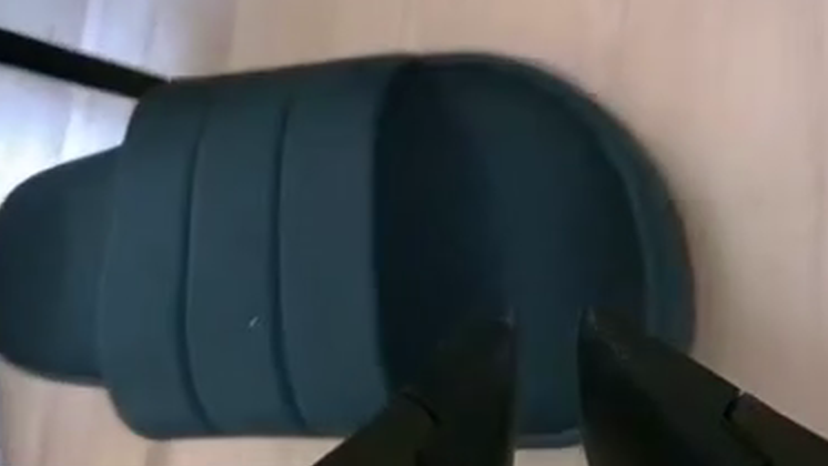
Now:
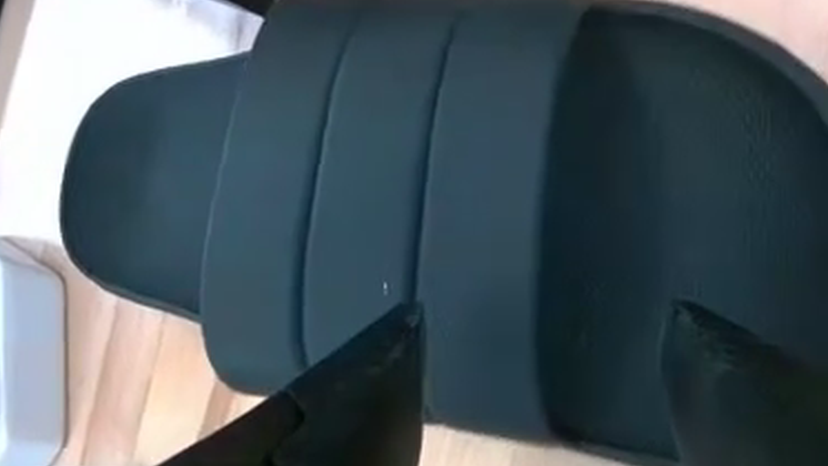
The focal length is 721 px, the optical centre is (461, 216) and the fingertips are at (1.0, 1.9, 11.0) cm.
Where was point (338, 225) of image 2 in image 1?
[210, 276]
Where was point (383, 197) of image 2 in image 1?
[245, 247]
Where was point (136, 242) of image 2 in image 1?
[53, 327]
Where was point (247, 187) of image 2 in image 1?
[131, 255]
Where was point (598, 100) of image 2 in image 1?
[417, 142]
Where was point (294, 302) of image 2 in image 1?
[180, 352]
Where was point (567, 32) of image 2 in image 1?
[382, 89]
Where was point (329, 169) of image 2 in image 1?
[199, 232]
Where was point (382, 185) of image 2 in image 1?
[243, 236]
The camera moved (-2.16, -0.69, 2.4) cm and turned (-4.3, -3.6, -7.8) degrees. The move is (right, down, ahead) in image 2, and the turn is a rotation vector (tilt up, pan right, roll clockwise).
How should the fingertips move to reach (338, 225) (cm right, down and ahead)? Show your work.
Same point in image 1: (210, 276)
Lens distortion: small
Corrected for the turn = (210, 276) rotated by (4.3, 3.6, 7.8) degrees = (258, 190)
Shift in x = 258 - 338 = -80 px
Pixels from centre = 258 - 461 = -203 px
Depth = (focal length * move right - pixels from centre * move ahead) / shift = (721 * (-2.16) - (-203) * 2.4) / (-80) = (-1557.36 - (-487.2)) / (-80) = -1070.16 / (-80) = 13.4 cm
Right of the camera = (x - centre x) * depth / focal length = (338 - 461) * 13.4 / 721 = -2.3 cm
Down from the camera = (y - centre y) * depth / focal length = (225 - 216) * 13.4 / 721 = 0.2 cm
From the fingertips = (right, down, depth) - fingertips = (-2.3, 0.2, 13.4) - (1.0, 1.9, 11.0) = (-3.3, -1.7, 2.4) cm
Between the fingers? no
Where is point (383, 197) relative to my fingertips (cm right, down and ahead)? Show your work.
Same point in image 1: (245, 247)
Lens distortion: small
Corrected for the turn = (245, 247) rotated by (4.3, 3.6, 7.8) degrees = (295, 167)
Shift in x = 295 - 383 = -88 px
Pixels from centre = 295 - 461 = -166 px
Depth = (focal length * move right - pixels from centre * move ahead) / shift = (721 * (-2.16) - (-166) * 2.4) / (-88) = (-1557.36 - (-398.4)) / (-88) = -1158.96 / (-88) = 13.2 cm
Right of the camera = (x - centre x) * depth / focal length = (383 - 461) * 13.2 / 721 = -1.4 cm
Down from the camera = (y - centre y) * depth / focal length = (197 - 216) * 13.2 / 721 = -0.3 cm
From the fingertips = (right, down, depth) - fingertips = (-1.4, -0.3, 13.2) - (1.0, 1.9, 11.0) = (-2.4, -2.2, 2.2) cm
Between the fingers? no
